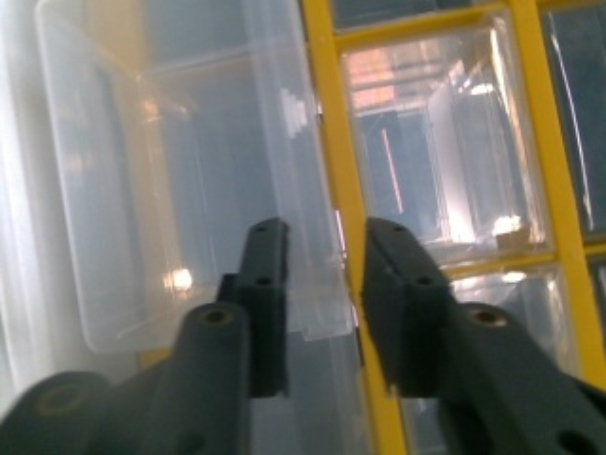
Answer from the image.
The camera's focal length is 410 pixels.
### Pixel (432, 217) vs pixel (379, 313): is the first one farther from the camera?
yes

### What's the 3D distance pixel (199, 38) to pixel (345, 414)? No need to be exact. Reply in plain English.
Roughly 20 cm in a straight line.

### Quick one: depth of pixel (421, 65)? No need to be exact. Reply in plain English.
Close to 20 cm.

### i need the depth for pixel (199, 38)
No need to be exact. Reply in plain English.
The depth is 21 cm.

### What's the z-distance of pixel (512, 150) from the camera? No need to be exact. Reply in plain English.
Depth: 20 cm.

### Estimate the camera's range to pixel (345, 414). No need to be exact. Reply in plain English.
I'd estimate 19 cm.

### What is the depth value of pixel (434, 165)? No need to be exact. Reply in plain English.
I'd say 21 cm.

